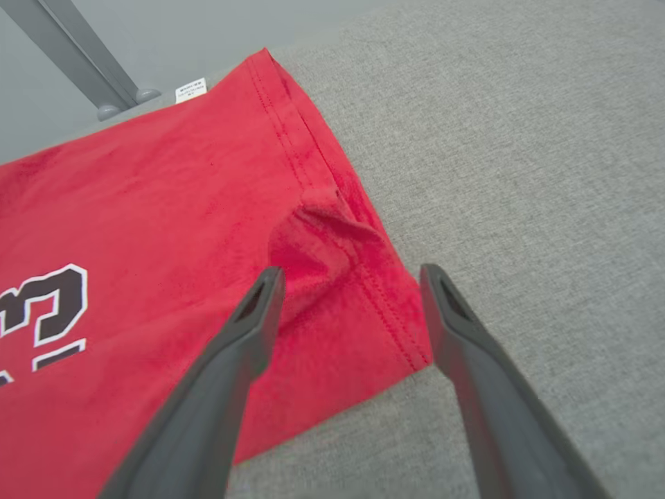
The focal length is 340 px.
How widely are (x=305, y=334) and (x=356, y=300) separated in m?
0.025

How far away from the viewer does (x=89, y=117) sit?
0.544 metres

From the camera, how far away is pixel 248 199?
18.7cm

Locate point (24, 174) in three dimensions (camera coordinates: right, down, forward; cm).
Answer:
(-20.6, -5.0, 22.6)

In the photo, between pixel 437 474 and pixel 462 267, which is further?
pixel 462 267

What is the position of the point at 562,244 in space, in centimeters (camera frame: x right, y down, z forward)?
(10.0, -0.2, 14.7)

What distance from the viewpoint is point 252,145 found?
0.207 m

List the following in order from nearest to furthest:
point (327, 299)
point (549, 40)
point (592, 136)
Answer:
point (327, 299), point (592, 136), point (549, 40)

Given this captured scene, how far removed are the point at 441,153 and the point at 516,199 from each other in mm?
45

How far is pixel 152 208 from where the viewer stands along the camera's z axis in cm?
19.7

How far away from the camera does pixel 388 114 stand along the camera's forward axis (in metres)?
0.204

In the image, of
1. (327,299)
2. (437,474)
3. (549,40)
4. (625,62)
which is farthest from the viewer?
(549,40)

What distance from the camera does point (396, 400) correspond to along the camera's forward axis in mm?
129

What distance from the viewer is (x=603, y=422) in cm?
11.5

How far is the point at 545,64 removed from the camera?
204 millimetres

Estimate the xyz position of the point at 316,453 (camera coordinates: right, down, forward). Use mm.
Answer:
(-6, 75, 126)

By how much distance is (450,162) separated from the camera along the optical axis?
17.8 cm

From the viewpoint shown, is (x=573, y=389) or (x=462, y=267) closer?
(x=573, y=389)

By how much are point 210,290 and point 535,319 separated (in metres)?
0.142

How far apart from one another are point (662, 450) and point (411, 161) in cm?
15.3

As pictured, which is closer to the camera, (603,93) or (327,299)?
(327,299)

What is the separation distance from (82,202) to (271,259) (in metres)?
0.145

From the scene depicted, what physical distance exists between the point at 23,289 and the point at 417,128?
0.775ft
